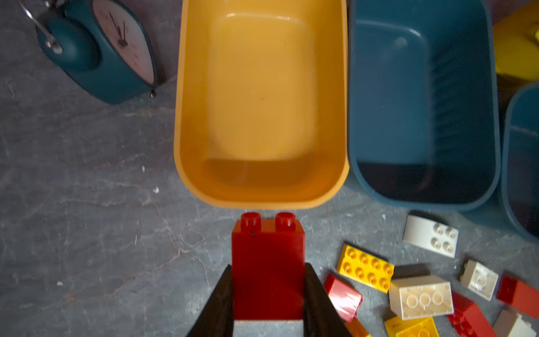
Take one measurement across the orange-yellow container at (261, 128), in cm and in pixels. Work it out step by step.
Actual span: about 15.9 cm
Opposite edges: (176, 104), (346, 104)
Apparent span = 346 - 176 = 170 px
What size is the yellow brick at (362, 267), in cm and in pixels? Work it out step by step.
Actual span: about 6.7 cm
Opposite edges: (340, 257), (390, 279)
Apparent span = sqrt((390 - 340)^2 + (279 - 257)^2) = 55 px
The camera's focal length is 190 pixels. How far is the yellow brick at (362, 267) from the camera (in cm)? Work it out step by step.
Depth = focal length * actual span / apparent span = 190 * 6.7 / 55 = 23.1 cm
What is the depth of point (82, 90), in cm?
23.0
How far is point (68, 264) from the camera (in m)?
0.211
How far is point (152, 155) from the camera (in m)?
0.230
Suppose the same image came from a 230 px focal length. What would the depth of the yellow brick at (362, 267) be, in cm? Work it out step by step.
Depth = focal length * actual span / apparent span = 230 * 6.7 / 55 = 28.0 cm
